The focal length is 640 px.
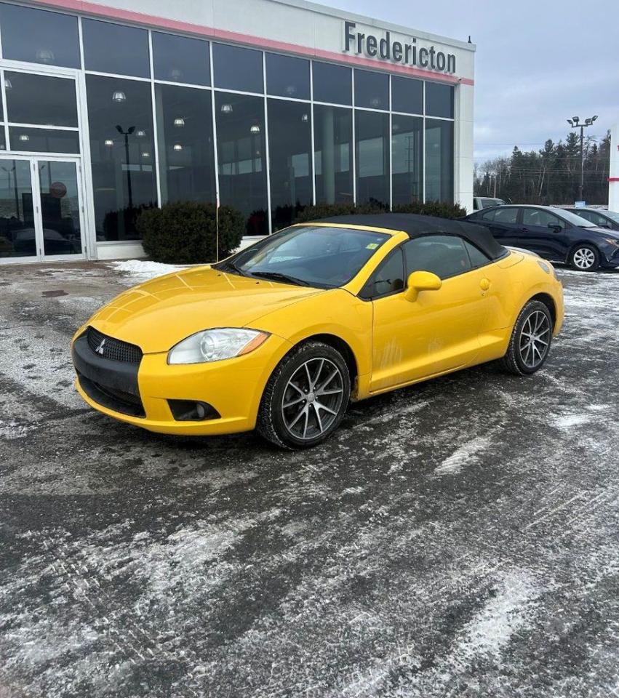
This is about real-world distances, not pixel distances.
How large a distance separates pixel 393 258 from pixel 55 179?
12.0 metres

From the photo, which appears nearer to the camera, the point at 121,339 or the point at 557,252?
the point at 121,339

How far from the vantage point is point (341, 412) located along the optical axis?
4383 mm

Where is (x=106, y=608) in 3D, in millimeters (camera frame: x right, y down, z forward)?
(-817, 1044, 2586)

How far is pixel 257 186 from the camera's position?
17703mm

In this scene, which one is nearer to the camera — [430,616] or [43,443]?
[430,616]

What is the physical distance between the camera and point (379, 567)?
2.88 metres

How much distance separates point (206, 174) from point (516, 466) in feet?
46.8

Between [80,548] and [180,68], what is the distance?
15.5 metres

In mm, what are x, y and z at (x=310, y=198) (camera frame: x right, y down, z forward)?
(22, -4457, 19062)

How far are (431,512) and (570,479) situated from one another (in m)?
0.99

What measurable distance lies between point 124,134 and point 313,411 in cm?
1312

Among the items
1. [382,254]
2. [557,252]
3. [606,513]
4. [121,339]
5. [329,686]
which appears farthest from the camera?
[557,252]

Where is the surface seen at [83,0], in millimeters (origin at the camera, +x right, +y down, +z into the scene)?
(-5018, -7737, 14250)

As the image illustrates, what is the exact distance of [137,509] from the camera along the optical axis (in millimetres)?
3379

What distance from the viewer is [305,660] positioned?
231 centimetres

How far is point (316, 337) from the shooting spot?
421 centimetres

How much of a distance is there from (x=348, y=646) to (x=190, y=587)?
0.73 metres

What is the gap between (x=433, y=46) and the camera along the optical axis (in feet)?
68.9

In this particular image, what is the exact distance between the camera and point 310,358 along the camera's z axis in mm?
4117

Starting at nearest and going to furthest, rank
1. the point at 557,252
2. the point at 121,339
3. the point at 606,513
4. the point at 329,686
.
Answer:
the point at 329,686 < the point at 606,513 < the point at 121,339 < the point at 557,252

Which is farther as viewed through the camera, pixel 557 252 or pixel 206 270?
pixel 557 252

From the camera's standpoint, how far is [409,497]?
3539mm
